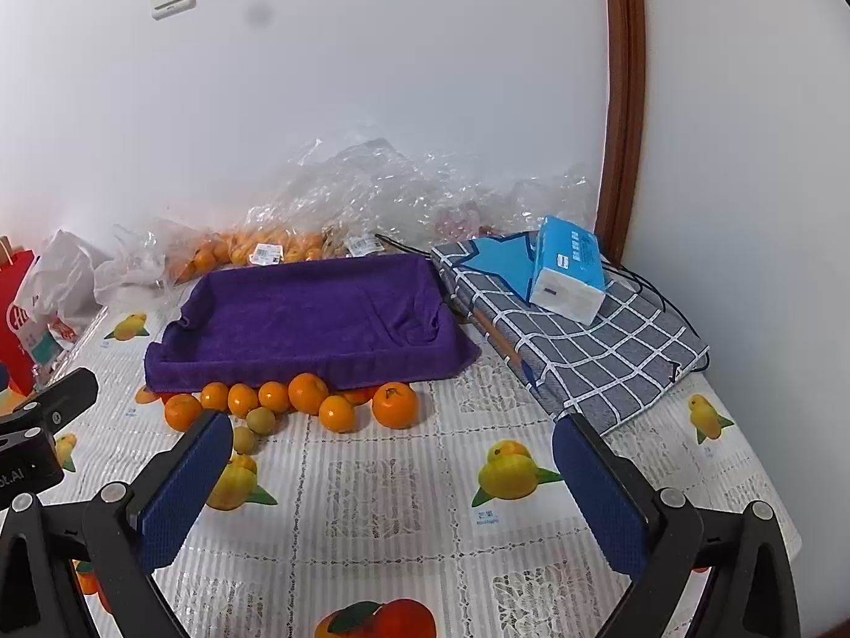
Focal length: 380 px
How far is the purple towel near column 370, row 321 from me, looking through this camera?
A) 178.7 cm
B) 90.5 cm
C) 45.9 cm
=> C
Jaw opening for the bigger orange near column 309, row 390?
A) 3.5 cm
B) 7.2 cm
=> A
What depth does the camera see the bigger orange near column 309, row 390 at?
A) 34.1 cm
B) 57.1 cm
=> A
